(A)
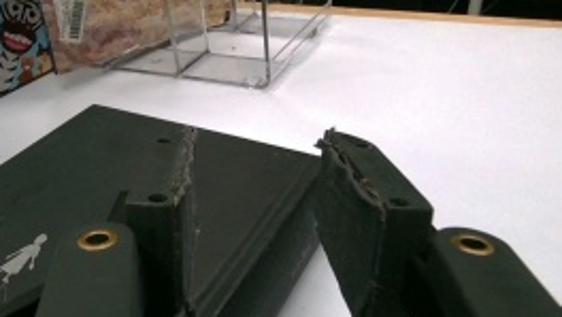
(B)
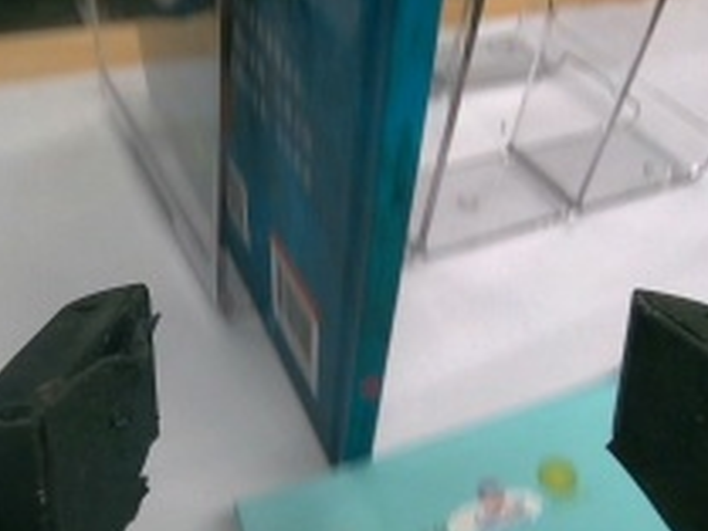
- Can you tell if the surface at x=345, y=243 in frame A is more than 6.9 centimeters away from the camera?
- Yes.
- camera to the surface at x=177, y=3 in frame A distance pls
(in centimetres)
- Along the camera's viewing axis, the surface at x=177, y=3 in frame A is 39.3 centimeters out.
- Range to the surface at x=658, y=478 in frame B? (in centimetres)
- The surface at x=658, y=478 in frame B is at a depth of 9.4 centimeters.
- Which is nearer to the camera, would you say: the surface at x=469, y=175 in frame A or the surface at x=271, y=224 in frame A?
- Out of the surface at x=469, y=175 in frame A and the surface at x=271, y=224 in frame A, closest to the camera is the surface at x=271, y=224 in frame A.
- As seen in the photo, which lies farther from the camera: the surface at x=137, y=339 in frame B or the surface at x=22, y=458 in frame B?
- Of the two, the surface at x=137, y=339 in frame B and the surface at x=22, y=458 in frame B, the farther is the surface at x=137, y=339 in frame B.
